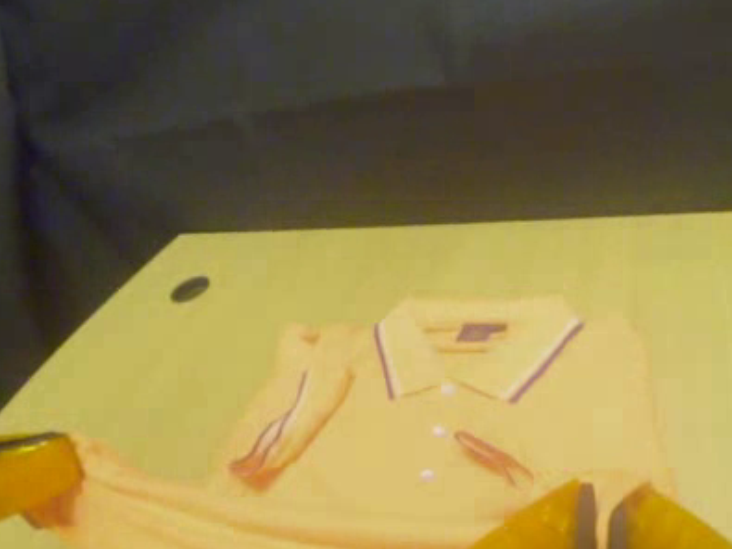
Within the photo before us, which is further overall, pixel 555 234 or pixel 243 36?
pixel 243 36

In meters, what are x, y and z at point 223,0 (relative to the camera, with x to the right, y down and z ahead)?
(-0.205, -0.359, 0.648)

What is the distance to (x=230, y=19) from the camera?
0.66 metres

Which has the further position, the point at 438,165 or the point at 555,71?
the point at 438,165

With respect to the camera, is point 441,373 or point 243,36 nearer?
point 441,373

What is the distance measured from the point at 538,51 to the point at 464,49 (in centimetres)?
7.8

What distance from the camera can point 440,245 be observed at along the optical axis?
62.4cm

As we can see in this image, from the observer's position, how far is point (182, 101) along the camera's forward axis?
741 mm

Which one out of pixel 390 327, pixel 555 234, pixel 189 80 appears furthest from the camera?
pixel 189 80

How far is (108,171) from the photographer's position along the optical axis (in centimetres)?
86.4

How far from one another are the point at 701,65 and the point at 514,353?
14.34 inches

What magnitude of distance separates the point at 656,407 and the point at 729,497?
9.6 centimetres

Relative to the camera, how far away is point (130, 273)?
93.0cm

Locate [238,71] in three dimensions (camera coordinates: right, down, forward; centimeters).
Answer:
(-17.5, -26.8, 68.5)

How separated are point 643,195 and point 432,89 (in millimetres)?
262

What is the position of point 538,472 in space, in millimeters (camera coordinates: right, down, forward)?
(96, 138, 333)

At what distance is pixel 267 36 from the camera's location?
64.8 centimetres

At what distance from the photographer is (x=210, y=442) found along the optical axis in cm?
46.3

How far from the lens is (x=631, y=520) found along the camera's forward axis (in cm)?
11.7

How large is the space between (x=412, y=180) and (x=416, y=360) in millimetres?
280

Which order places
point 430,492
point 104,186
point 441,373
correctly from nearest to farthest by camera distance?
point 430,492
point 441,373
point 104,186

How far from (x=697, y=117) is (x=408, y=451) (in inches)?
17.62

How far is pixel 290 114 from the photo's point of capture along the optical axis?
68.5 cm
